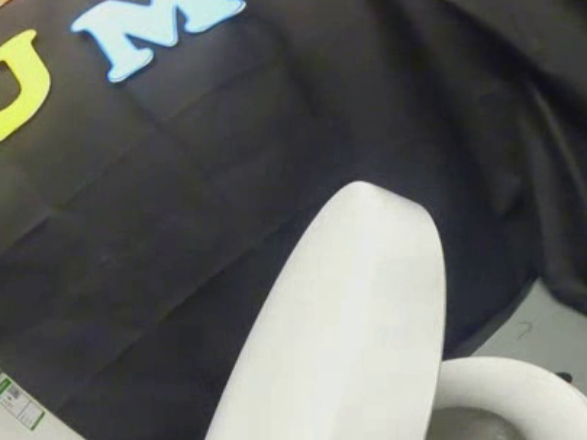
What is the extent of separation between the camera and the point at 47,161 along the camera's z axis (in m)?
1.03

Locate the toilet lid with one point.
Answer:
[328, 366]

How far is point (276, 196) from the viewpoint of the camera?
3.645 feet

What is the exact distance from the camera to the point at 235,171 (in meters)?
1.10

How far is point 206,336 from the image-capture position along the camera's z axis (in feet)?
3.56

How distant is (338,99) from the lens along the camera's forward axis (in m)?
1.13

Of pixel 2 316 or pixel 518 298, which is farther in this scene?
pixel 518 298

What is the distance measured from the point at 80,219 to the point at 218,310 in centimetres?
43.1

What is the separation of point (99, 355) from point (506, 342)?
1050 mm

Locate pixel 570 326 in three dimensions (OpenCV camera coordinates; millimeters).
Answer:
(684, 277, 986)

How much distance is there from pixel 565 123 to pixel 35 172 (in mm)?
1239

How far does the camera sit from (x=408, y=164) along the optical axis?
1156 millimetres

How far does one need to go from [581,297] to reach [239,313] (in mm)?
884

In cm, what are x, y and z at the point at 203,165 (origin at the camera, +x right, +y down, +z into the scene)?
(-21.4, -15.5, 109.1)

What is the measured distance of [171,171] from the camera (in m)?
1.08

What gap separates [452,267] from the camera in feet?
3.85
